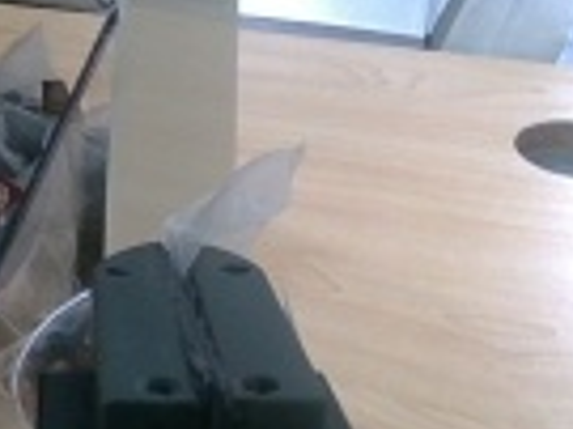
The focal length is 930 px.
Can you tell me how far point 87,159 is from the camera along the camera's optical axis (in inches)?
10.35

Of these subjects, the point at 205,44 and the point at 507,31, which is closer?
the point at 205,44

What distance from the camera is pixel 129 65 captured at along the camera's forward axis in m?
0.266

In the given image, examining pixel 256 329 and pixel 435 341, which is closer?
pixel 256 329

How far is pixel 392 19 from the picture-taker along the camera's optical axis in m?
1.955

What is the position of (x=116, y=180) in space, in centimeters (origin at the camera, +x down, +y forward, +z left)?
(-1.0, 27.3, 5.1)

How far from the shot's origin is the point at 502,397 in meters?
0.313

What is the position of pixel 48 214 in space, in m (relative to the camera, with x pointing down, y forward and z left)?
(0.000, 0.248, 0.065)

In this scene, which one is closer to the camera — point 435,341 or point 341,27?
point 435,341

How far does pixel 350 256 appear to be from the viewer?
371mm

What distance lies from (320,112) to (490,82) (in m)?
0.090

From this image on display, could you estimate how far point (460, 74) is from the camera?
50.6cm

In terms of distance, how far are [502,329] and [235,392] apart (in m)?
0.273

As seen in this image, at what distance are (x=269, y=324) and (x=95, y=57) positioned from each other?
0.177 metres

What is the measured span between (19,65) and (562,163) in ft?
0.794

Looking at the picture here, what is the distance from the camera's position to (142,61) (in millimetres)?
274

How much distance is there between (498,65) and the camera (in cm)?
51.6
